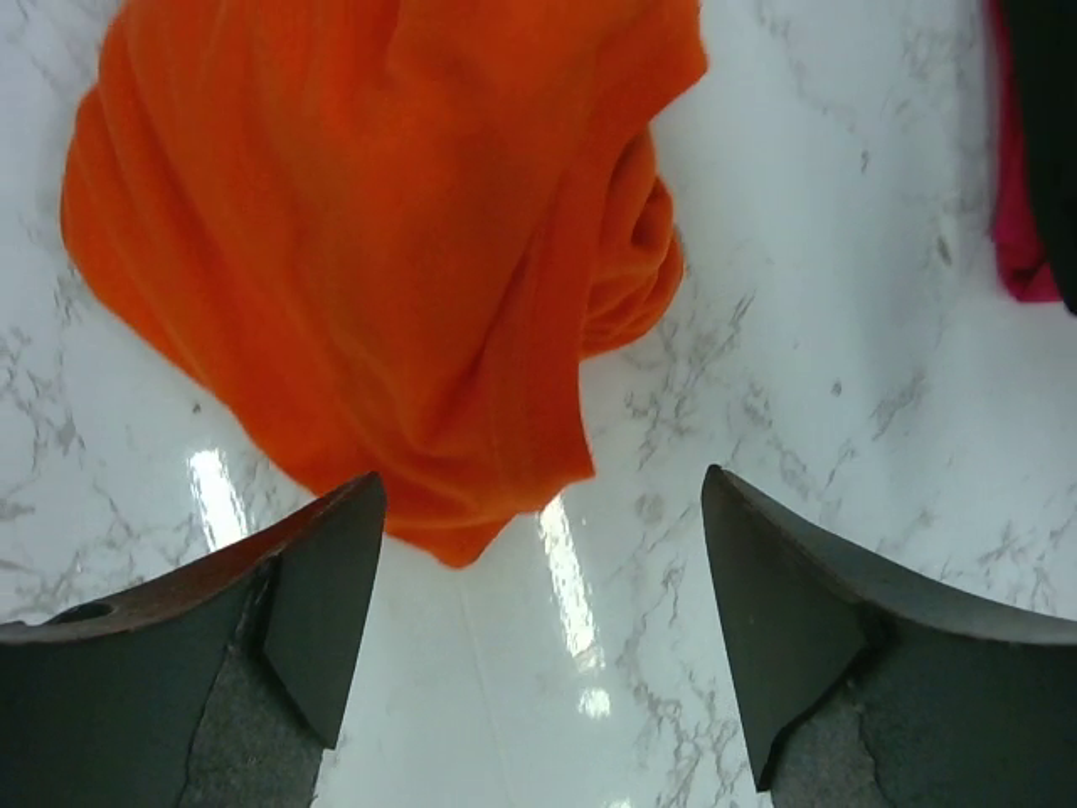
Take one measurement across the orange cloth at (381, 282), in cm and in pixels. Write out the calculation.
Real span ≈ 18.8 cm
Edge pixels: (90, 282), (677, 282)
Span in the image = 677 − 90 = 587 px
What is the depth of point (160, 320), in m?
0.196
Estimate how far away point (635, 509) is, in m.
0.262
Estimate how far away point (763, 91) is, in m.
0.262
